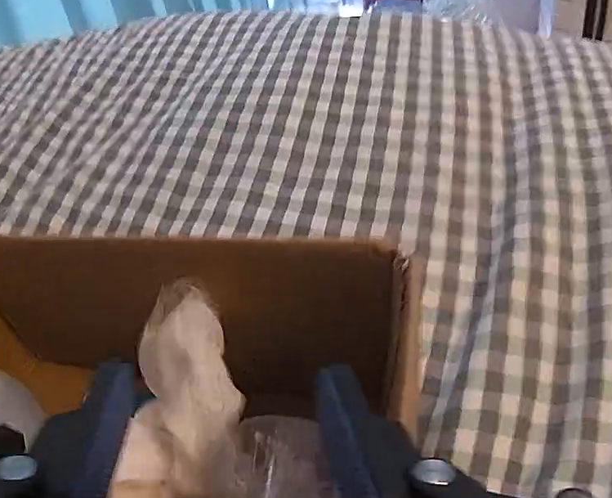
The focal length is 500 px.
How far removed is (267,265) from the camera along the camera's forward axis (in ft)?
0.584

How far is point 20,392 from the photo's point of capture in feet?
0.674

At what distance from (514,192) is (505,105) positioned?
0.088 meters

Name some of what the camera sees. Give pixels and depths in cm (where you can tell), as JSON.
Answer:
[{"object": "checked bedspread", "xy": [553, 226], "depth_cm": 27.0}, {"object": "cream lace cloth", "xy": [187, 388]}]

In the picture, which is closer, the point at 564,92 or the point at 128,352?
the point at 128,352

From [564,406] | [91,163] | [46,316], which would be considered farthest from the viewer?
[91,163]

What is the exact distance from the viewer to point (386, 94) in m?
0.368

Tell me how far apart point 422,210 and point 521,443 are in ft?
0.492

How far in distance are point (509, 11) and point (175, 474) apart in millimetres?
2132

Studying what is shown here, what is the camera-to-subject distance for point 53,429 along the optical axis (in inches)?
3.39

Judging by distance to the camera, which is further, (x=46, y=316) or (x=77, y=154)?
(x=77, y=154)

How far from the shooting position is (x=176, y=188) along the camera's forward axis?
0.339m

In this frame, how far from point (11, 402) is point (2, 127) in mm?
352

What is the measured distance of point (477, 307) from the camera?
252 mm

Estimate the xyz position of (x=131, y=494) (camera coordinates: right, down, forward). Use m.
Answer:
(-0.057, 0.084, 0.150)

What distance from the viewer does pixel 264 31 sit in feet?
1.498

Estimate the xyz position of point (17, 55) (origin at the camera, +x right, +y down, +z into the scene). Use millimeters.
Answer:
(-383, -267, 567)

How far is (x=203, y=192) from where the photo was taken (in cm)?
33.4
